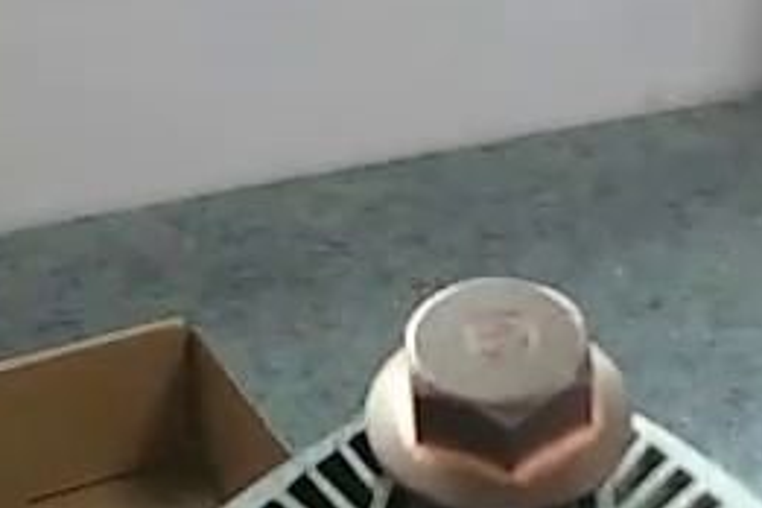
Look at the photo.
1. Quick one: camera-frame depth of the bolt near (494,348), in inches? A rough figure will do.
4
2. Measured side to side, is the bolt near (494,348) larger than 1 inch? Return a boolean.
false
